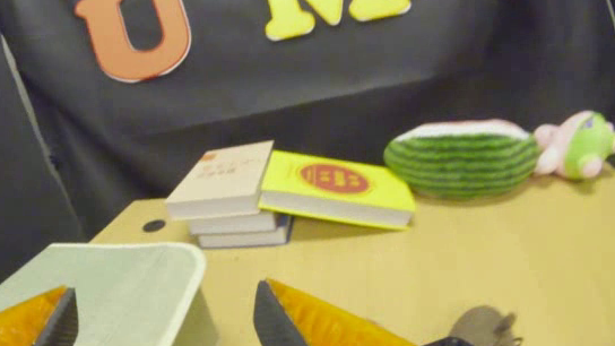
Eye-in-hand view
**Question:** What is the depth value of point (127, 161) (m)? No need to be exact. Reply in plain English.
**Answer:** The camera's distance to point (127, 161) comes out to 0.96 m.

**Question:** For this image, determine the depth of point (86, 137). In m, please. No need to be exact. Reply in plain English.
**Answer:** Measured from the camera, point (86, 137) is 0.95 m away.

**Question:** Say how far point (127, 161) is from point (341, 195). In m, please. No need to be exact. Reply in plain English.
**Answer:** Between point (127, 161) and point (341, 195), the distance is 0.67 m.

